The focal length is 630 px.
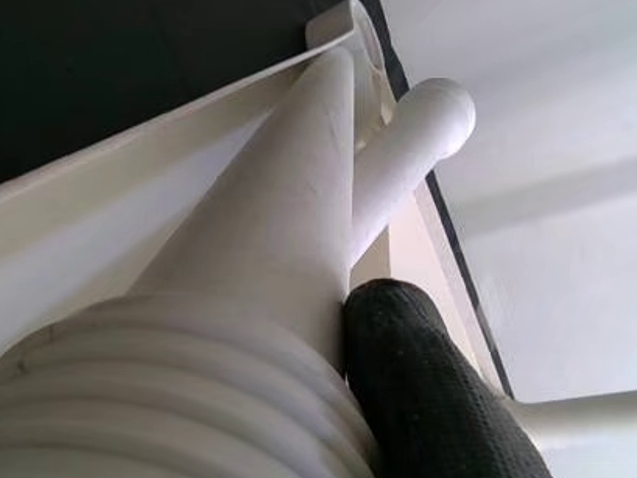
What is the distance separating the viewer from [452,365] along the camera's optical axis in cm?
7.4

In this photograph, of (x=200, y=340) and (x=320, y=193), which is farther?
(x=320, y=193)

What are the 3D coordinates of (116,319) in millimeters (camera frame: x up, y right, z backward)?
(-9, -22, -68)

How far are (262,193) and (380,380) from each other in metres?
0.044

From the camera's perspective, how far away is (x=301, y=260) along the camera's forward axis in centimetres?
9.5

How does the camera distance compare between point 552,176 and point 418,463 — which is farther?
point 552,176

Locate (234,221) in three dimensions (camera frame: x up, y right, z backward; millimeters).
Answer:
(3, -13, -96)

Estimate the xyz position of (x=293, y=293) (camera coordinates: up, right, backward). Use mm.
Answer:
(-8, -3, -87)

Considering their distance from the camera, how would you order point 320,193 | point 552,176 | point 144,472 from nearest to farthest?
point 144,472
point 320,193
point 552,176

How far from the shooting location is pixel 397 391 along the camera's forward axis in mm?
71

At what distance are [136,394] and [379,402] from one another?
0.027 m

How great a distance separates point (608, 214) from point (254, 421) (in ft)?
2.187

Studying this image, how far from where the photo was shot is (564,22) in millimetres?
592

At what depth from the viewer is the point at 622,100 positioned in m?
0.607

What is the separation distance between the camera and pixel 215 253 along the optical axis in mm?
88

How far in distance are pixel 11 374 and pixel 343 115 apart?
0.127m

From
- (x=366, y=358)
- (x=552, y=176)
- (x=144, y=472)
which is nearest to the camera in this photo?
(x=144, y=472)

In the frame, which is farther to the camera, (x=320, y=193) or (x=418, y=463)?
(x=320, y=193)

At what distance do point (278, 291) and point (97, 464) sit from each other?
0.036 meters

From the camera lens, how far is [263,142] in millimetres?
131

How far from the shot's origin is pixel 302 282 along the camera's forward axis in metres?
0.091

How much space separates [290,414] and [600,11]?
2.023 feet

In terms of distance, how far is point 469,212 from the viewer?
0.699 m
